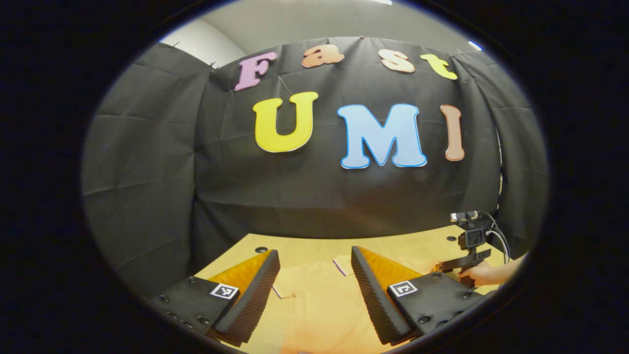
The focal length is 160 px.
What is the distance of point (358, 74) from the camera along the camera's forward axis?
0.59 meters

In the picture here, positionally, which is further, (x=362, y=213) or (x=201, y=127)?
(x=201, y=127)

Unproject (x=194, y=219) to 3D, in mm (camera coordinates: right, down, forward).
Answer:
(-842, 303, 832)

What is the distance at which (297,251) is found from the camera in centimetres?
59.7

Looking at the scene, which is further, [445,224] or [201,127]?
[201,127]

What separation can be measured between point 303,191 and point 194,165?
2.655 ft

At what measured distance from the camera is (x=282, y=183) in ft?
2.35

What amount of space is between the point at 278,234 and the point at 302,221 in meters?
0.16

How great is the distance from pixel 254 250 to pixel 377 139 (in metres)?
0.76

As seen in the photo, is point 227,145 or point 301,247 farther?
point 227,145

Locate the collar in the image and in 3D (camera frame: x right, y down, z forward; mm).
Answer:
(342, 265), at (98, 335, 472)

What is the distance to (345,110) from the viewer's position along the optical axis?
0.63 meters

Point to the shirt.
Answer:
[315,305]

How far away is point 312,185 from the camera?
69.2 cm

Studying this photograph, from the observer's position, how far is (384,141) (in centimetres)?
60.6

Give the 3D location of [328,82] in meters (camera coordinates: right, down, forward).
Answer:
(0.066, -0.559, 0.641)

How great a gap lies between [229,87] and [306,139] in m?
0.76

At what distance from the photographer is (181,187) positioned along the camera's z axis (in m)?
0.74

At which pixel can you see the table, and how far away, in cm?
[304, 244], 66.2 cm

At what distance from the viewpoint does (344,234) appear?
0.69 metres
